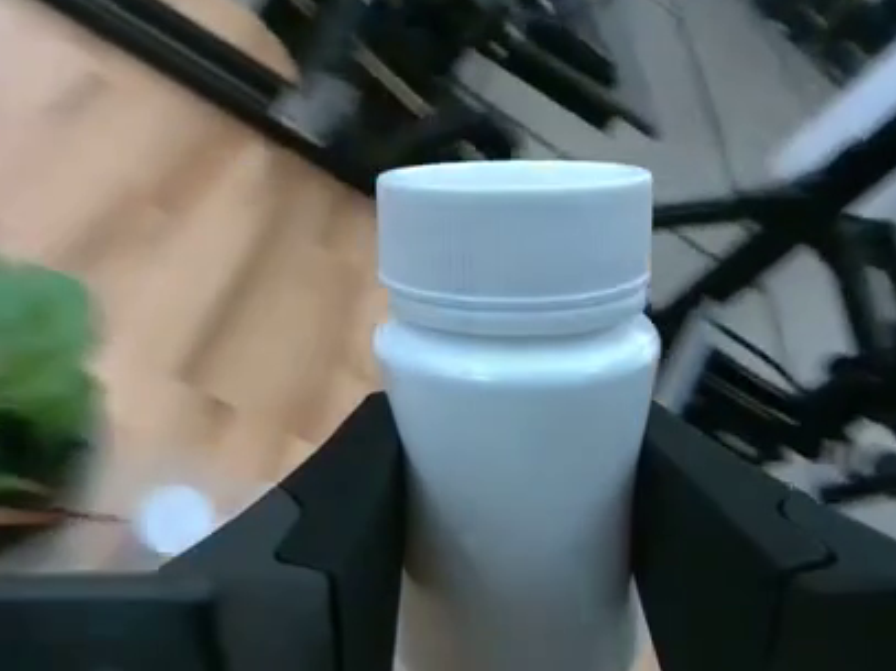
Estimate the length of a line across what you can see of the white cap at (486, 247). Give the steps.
Real size ≈ 3.2 cm
Edge pixels: (379, 247), (650, 247)
Apparent size = 650 - 379 = 271 px
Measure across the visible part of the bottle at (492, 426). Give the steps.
Real size ≈ 2.9 cm
Edge pixels: (399, 426), (643, 426)
Apparent size = 643 - 399 = 244 px
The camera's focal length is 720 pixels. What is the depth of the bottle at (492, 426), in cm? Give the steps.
Distance = focal length × real size / apparent size = 720 × 2.9 / 244 = 8.6 cm
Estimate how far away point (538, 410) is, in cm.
7.9
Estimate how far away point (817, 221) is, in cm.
66.1
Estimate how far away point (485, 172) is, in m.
0.090
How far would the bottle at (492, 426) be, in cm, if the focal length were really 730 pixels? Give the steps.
Distance = focal length × real size / apparent size = 730 × 2.9 / 244 = 8.7 cm
